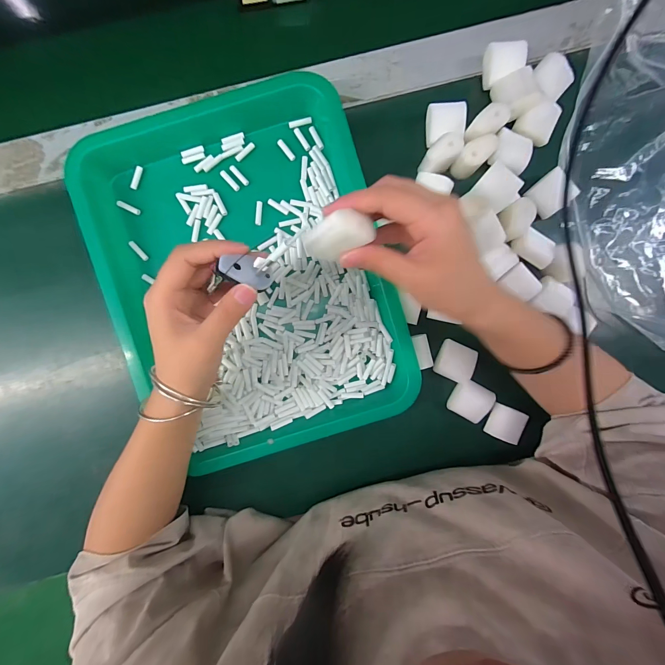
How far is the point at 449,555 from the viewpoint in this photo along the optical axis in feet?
0.739

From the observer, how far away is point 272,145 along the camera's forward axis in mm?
313

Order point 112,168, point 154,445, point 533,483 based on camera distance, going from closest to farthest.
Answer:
1. point 154,445
2. point 533,483
3. point 112,168

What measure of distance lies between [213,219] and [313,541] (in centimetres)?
31.5

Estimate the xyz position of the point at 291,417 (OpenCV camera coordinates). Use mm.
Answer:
(-41, 86, 318)

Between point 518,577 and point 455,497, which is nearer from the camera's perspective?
point 518,577

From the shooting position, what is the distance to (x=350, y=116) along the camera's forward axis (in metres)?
0.322

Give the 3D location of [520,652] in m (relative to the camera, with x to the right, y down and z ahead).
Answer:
(0.097, 0.165, 0.162)

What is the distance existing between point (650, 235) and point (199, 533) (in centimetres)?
53.6

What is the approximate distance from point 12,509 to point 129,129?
0.409m

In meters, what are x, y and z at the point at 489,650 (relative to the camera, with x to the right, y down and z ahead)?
(0.082, 0.166, 0.163)

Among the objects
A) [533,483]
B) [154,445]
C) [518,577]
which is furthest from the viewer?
[533,483]

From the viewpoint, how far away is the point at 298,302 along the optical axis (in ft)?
1.048

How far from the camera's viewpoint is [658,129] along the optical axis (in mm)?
319

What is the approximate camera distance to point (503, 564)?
20.7 cm

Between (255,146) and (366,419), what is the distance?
29.3cm

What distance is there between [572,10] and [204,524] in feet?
2.019

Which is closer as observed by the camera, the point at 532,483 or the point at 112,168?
the point at 532,483

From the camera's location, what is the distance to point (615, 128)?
31.7 centimetres

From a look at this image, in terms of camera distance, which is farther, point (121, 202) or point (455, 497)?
point (121, 202)

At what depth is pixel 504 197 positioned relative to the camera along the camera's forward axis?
28.4cm

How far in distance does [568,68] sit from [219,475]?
0.526m

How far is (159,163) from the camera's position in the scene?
31.4 cm
